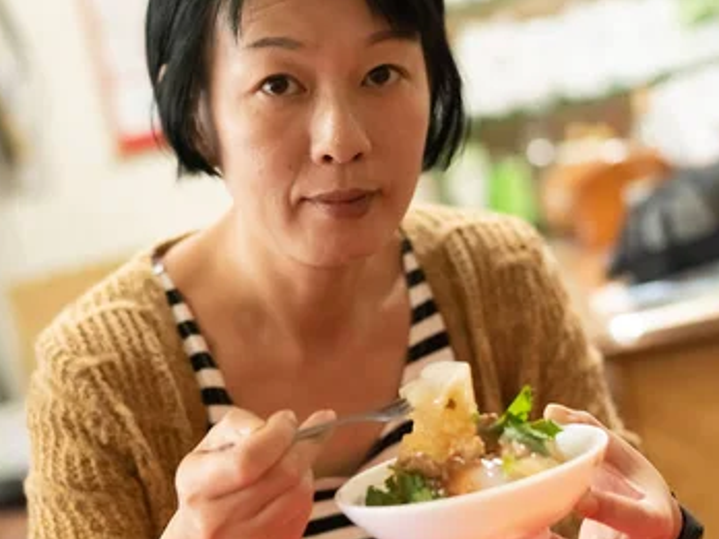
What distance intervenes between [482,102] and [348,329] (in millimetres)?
2288

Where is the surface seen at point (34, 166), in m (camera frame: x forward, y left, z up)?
(3.58, 0.87, 0.27)

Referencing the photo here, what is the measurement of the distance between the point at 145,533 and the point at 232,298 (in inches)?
9.6

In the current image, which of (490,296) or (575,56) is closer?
(490,296)

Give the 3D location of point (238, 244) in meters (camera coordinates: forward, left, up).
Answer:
(1.35, 0.12, 0.02)

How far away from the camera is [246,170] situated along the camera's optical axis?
3.73ft

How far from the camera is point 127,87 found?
3557 mm

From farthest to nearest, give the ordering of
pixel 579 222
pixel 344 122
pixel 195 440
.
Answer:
pixel 579 222
pixel 195 440
pixel 344 122

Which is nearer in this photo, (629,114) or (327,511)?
(327,511)

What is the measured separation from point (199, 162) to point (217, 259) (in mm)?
124

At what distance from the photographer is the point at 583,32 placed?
351 cm

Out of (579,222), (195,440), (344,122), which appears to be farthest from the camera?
(579,222)

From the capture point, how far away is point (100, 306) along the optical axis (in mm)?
1298

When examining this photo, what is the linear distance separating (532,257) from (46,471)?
53cm

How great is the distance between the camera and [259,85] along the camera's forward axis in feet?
3.63

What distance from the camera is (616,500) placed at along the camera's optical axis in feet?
3.34

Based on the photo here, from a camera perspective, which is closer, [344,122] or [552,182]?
[344,122]

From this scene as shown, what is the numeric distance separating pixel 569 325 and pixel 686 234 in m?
0.83

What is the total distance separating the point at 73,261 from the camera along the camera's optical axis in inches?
142

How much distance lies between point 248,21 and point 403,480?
1.31 ft

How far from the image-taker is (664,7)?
348cm

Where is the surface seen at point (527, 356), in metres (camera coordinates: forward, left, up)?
(1.36, -0.17, -0.09)

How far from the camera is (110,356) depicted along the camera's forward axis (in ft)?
4.11
